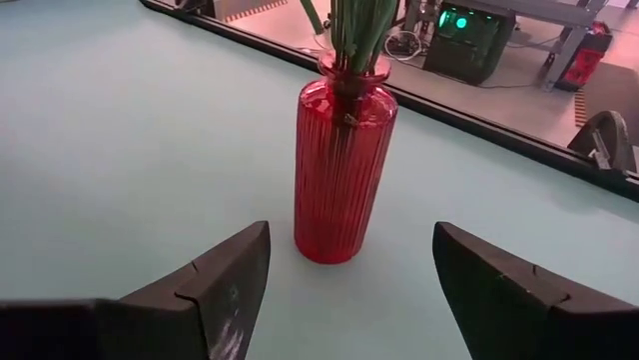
the glossy ribbed translucent red vase seen at (346, 108) breadth (mm) ... 45
